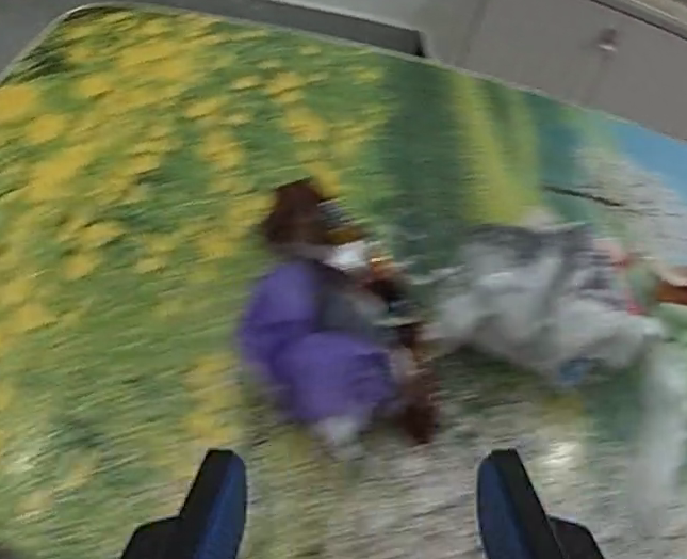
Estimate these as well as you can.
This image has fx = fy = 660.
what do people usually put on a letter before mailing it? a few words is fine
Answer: a postage stamp
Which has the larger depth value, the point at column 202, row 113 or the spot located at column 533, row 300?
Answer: point at column 202, row 113
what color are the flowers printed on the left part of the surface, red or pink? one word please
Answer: yellow
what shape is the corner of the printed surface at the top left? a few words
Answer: rounded, not sharp
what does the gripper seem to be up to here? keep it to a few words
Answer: probably picking up cluttered items
